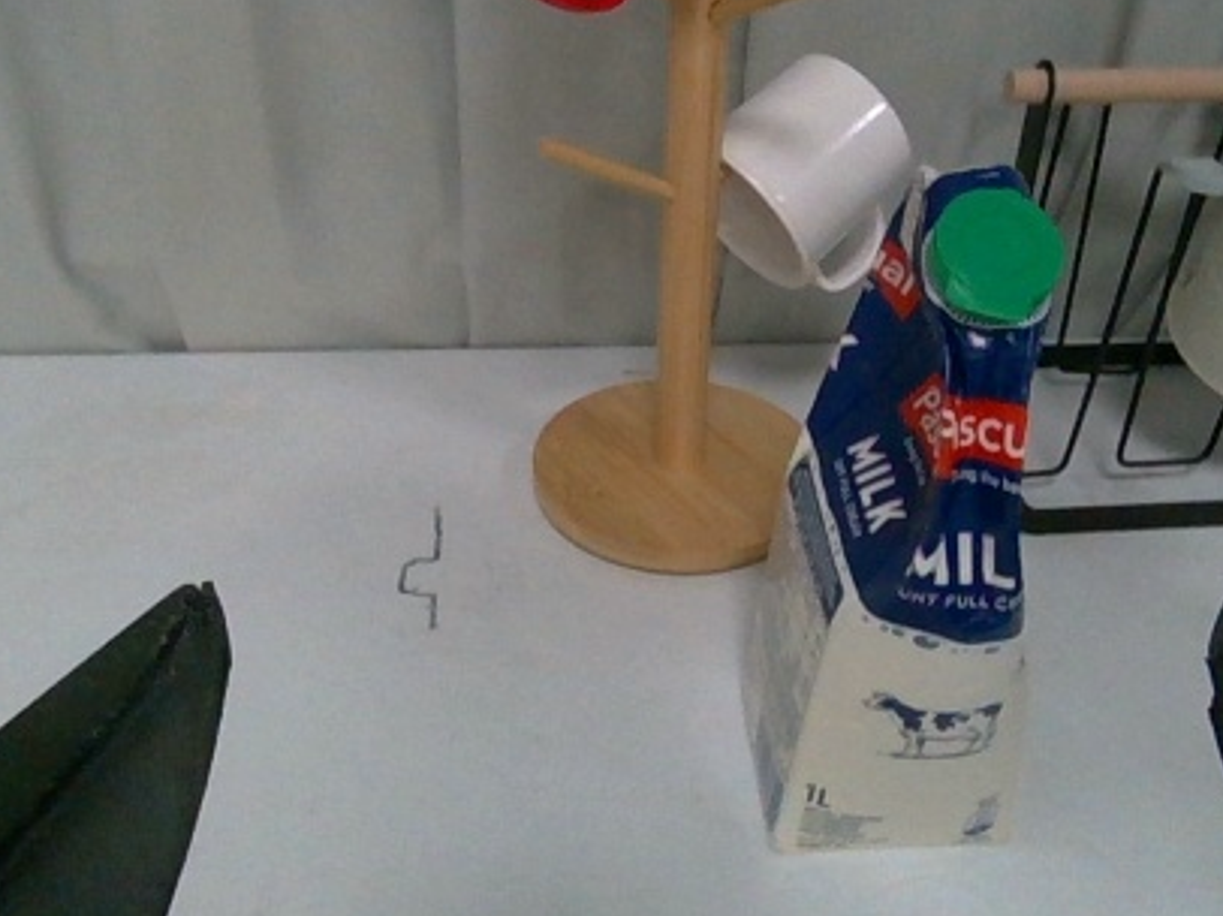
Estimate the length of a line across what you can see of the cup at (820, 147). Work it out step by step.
True size ≈ 8.7 cm
Opposite edges: (761, 273), (856, 71)
Apparent size = √((856 − 761)² + (273 − 71)²) = 223 px
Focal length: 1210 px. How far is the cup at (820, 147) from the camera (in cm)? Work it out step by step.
Depth = focal length × true size ÷ apparent size = 1210 × 8.7 ÷ 223 = 47.2 cm
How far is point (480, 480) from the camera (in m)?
0.527
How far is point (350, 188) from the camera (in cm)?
54.7
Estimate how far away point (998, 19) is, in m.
0.510
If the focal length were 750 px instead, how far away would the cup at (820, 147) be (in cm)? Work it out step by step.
Depth = focal length × true size ÷ apparent size = 750 × 8.7 ÷ 223 = 29.3 cm
